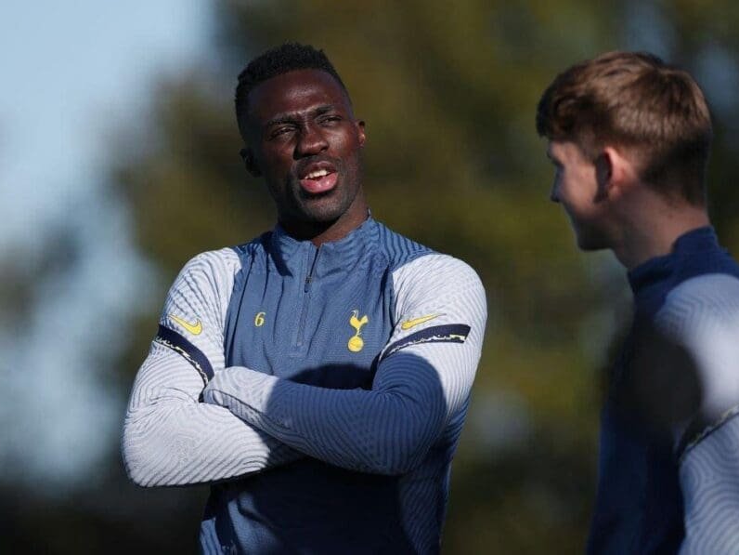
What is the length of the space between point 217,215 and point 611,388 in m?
23.3

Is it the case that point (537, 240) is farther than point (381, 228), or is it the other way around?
point (537, 240)

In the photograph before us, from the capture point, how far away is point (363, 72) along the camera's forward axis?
29203mm

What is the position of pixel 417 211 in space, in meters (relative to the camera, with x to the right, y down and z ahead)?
(0.41, -0.57, 28.05)

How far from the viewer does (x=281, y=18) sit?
3042cm

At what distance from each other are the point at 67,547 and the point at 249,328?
21613 mm

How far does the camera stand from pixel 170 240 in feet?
96.4

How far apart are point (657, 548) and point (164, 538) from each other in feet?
74.7

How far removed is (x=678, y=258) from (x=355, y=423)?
1788 mm

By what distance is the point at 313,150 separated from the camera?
8.93 metres

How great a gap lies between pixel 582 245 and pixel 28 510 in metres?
24.0

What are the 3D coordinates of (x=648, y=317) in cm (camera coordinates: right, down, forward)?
(53, 8, 617)

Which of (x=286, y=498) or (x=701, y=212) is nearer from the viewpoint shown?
(x=701, y=212)

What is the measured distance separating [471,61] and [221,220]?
2691 millimetres

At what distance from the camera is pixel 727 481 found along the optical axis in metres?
5.80

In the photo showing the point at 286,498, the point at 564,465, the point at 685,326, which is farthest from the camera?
the point at 564,465

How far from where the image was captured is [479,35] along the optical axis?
30.0 m

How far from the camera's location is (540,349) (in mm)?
27406

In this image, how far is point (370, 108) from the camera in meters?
28.9

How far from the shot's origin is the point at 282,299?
342 inches

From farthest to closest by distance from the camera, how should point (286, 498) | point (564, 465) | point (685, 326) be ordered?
1. point (564, 465)
2. point (286, 498)
3. point (685, 326)

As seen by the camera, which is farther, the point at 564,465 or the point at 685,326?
the point at 564,465

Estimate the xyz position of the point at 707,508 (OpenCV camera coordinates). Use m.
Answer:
(0.61, 0.41, 5.82)
